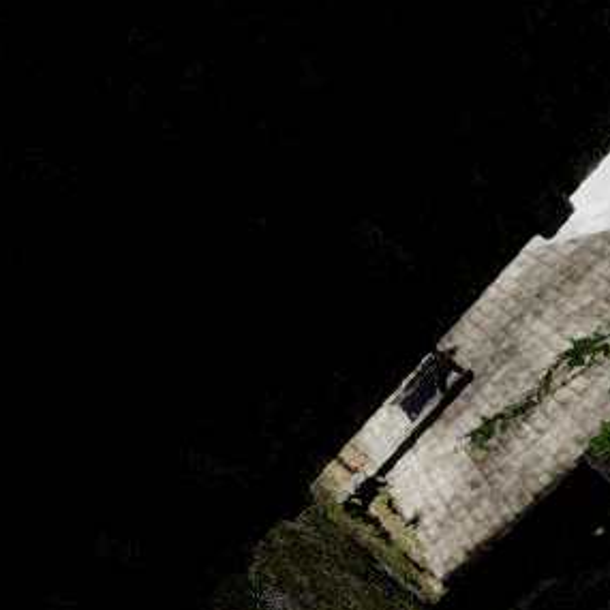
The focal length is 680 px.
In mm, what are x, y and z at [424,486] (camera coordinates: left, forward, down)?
(-3706, 20259, 5640)

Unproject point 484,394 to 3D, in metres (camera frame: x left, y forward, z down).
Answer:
(-5.55, 20.67, 2.86)

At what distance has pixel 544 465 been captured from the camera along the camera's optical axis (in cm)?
1671

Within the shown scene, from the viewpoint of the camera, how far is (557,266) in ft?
70.5

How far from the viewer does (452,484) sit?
63.4 feet

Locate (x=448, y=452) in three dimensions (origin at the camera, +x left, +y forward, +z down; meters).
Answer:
(-4.42, 20.37, 4.60)

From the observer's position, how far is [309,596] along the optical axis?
12.0 metres

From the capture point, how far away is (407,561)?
1684cm

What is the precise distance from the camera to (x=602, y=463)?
16389mm

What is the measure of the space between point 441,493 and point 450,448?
155 cm

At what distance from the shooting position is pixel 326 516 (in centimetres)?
1586

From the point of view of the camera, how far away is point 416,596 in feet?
49.0

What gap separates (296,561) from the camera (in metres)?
12.7
